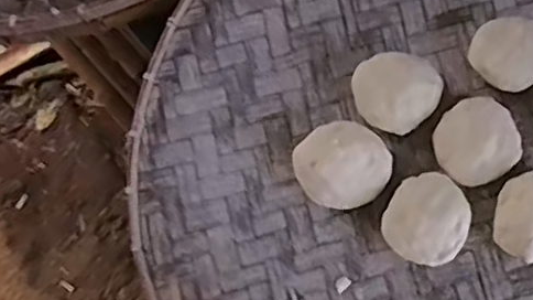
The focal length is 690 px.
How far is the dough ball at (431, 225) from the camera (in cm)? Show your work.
Endpoints: (431, 171), (431, 267)
Physical span ~ 10.0 cm
Span in the image = 267 - 171 = 96 px
Depth = focal length * physical span / span in the image = 690 * 10.0 / 96 = 71.9 cm
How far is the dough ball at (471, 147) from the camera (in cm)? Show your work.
Endpoints: (475, 96), (475, 187)
Physical span ~ 10.0 cm
Span in the image = 187 - 96 = 91 px
Depth = focal length * physical span / span in the image = 690 * 10.0 / 91 = 75.8 cm
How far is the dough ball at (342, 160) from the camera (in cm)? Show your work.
Endpoints: (291, 164), (393, 164)
Physical span ~ 10.8 cm
Span in the image = 393 - 291 = 102 px
Depth = focal length * physical span / span in the image = 690 * 10.8 / 102 = 73.1 cm
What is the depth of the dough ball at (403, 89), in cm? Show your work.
Endpoints: (350, 86), (444, 86)
Physical span ~ 10.4 cm
Span in the image = 444 - 350 = 94 px
Depth = focal length * physical span / span in the image = 690 * 10.4 / 94 = 76.3 cm
